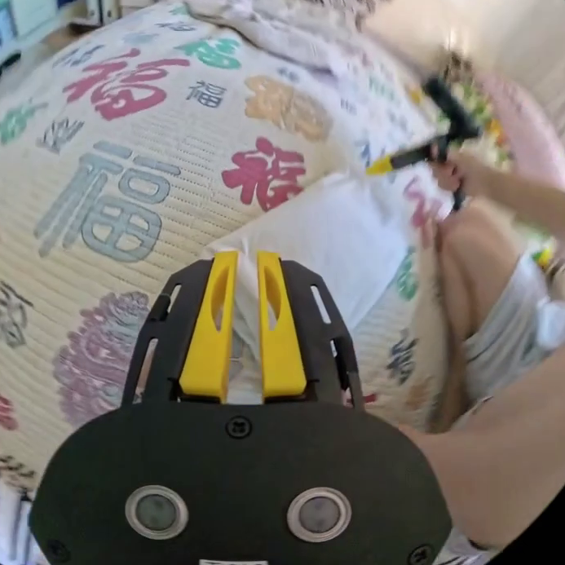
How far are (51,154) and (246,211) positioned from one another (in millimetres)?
269

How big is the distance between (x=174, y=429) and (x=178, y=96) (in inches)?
15.57

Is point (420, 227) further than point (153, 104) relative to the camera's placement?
Yes

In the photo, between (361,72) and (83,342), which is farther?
(361,72)

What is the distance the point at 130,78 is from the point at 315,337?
1.469ft

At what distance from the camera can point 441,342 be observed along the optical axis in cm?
39.3

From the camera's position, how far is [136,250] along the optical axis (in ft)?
0.639

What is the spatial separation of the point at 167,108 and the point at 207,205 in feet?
0.587

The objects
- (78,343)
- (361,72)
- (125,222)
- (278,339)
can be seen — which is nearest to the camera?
(278,339)

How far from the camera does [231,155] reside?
0.261 metres

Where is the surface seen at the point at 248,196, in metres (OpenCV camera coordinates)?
(-0.040, -0.103, 0.258)

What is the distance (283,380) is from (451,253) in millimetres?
492

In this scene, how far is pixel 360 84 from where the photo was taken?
490 mm

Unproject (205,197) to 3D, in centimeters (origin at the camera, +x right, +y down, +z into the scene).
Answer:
(-8.7, -9.5, 23.5)

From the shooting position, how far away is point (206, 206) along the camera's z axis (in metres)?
0.234

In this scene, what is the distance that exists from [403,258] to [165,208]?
1.183 ft

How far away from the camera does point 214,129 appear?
0.259 meters

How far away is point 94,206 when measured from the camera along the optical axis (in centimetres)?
17.9

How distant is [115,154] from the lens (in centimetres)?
19.5

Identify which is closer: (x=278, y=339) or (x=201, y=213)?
(x=278, y=339)

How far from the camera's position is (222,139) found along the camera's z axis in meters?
0.261

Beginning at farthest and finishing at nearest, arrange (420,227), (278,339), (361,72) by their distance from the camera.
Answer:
(361,72)
(420,227)
(278,339)

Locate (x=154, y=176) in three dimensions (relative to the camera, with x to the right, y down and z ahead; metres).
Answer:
(-0.145, -0.119, 0.214)
